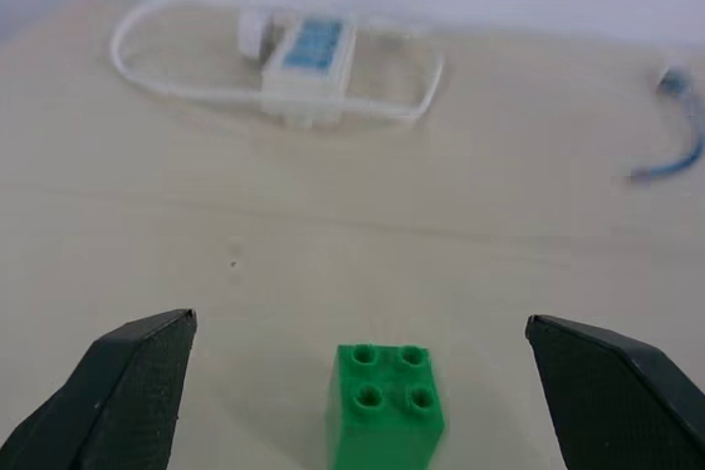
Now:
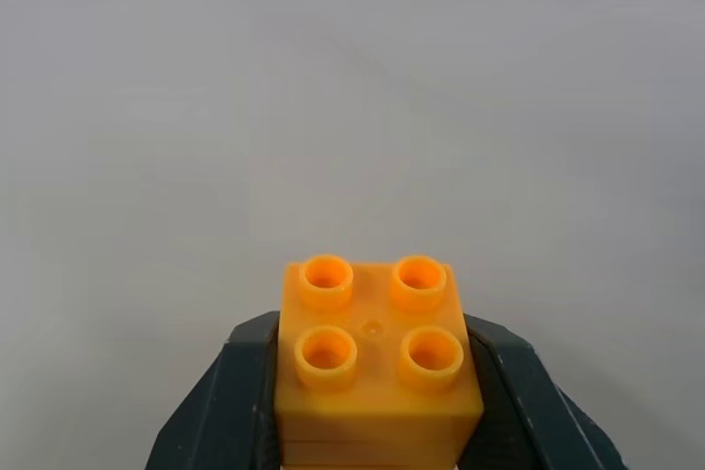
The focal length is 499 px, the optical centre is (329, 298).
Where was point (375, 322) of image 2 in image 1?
moved
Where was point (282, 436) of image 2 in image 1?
on the gripper
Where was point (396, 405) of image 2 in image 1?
moved
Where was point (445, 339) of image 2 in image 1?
moved
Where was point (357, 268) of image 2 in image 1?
moved
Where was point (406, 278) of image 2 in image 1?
moved
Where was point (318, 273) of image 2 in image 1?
moved
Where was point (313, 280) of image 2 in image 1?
moved
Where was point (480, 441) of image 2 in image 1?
on the gripper
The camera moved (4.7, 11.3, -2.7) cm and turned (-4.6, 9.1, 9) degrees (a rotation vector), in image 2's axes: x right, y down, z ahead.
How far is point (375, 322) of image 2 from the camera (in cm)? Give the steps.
Same point in image 1: it moved, so can't triangulate
Depth by eye ≈ 8.4 cm
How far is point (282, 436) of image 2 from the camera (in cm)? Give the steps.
Same point in image 1: it moves with the camera, so can't triangulate
Depth by eye ≈ 7.8 cm
